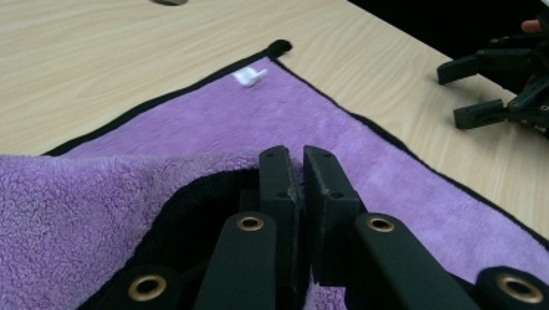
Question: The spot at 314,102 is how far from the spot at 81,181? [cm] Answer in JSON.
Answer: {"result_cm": 19.6}

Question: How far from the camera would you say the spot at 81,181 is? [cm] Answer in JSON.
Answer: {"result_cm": 15.4}

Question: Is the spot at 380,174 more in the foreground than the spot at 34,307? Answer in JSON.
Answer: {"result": false}

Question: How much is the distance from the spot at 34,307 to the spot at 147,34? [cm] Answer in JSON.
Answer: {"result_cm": 24.5}

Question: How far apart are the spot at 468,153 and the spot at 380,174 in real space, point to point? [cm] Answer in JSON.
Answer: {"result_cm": 11.8}

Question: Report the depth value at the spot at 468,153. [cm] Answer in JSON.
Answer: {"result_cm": 30.6}

